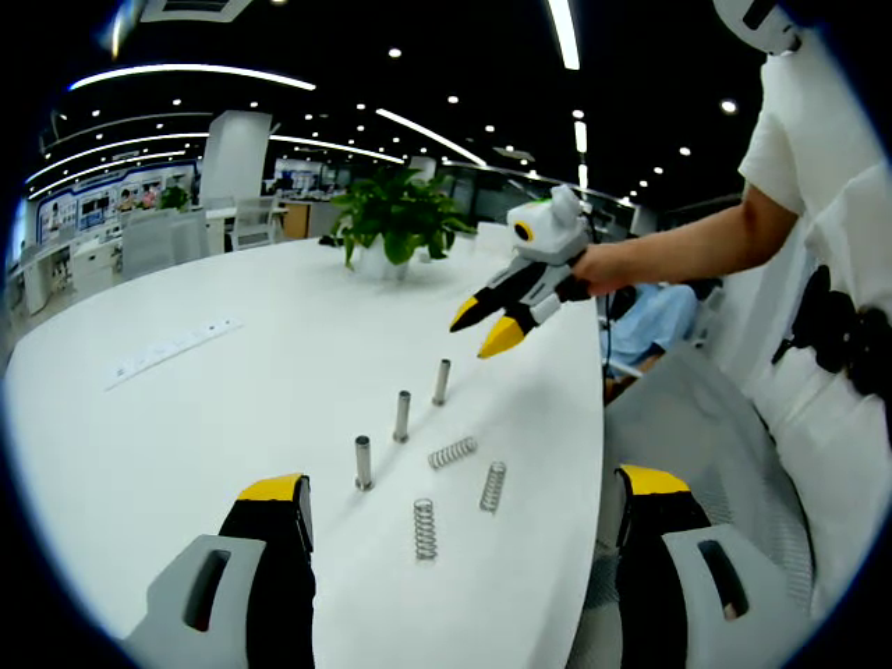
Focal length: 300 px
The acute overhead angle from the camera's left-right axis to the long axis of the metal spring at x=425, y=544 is 84 deg.
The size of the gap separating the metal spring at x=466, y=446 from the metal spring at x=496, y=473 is 1 inch.
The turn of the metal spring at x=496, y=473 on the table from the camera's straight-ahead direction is 14 deg.
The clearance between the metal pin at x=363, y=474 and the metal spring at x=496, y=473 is 4 inches.
